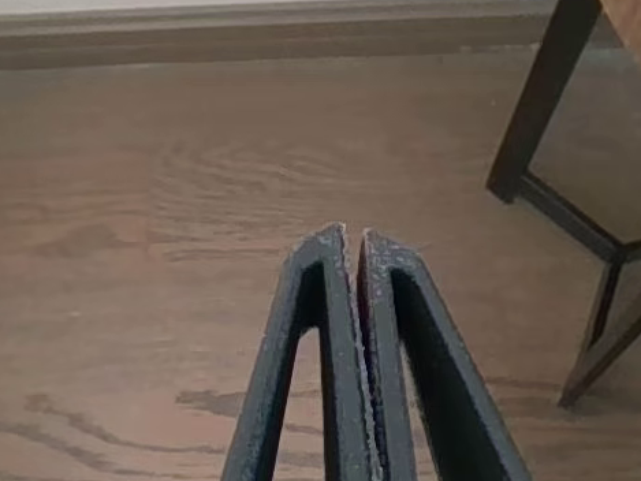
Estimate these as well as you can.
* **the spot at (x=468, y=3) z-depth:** 1005 millimeters.
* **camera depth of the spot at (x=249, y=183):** 988 millimeters.
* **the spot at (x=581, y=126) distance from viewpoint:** 1033 millimeters.
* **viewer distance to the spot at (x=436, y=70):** 1043 millimeters.
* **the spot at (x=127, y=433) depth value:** 883 millimeters.
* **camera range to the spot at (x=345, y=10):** 1003 millimeters.
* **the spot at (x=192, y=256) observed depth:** 955 millimeters.
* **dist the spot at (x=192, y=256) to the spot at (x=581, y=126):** 466 millimeters.
